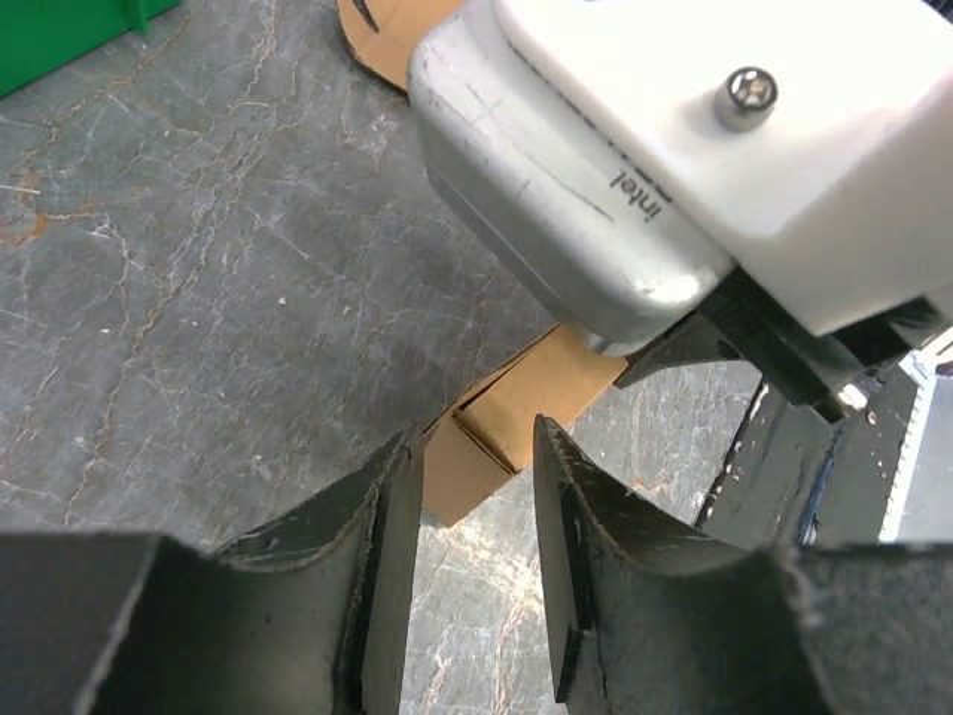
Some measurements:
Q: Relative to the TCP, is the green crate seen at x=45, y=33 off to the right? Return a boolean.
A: False
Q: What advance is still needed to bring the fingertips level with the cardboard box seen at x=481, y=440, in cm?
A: Roughly 0.9 cm ahead of the tips.
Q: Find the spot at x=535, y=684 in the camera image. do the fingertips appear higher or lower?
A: In the camera image, the fingertips appear higher than the spot at x=535, y=684.
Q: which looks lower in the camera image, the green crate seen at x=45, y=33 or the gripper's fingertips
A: The gripper's fingertips are lower in the camera image.
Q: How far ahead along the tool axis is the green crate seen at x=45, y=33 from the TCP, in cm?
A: 13.8 cm more.
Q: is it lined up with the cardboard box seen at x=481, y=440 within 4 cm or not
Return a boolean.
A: True
